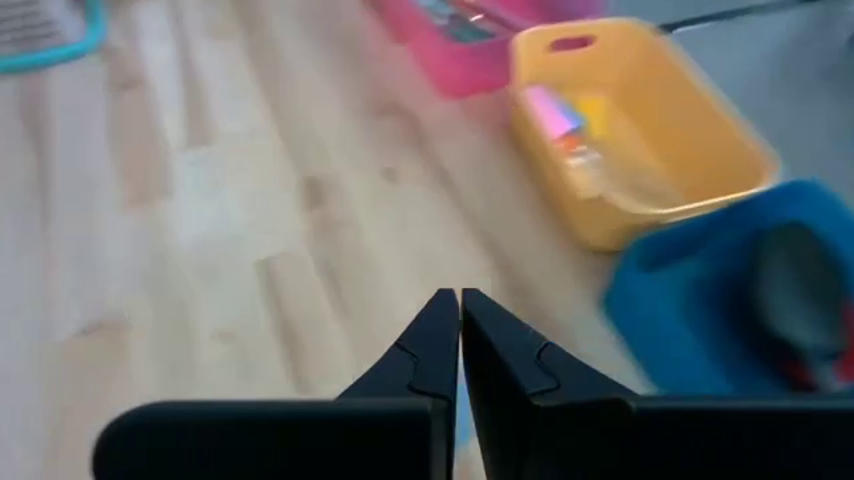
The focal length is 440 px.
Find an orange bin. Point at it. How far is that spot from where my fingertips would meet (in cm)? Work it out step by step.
Where the fingertips would meet: at (466, 312), depth ≈ 10.9 cm
Orange bin: at (686, 159), depth ≈ 37.4 cm
Ahead = object depth − fingertip depth = 37.4 − 10.9 = 26.5 cm
Right of the fingertips ≈ 21.6 cm
Down from the fingertips ≈ -8.7 cm
Distance = √(ahead² + right² + down²) = √(26.5² + 21.6² + (-8.7)²) = 35.3 cm
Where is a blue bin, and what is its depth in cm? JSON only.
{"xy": [707, 339], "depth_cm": 32.0}
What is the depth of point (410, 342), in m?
0.076
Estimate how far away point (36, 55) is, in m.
0.406
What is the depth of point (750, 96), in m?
1.933
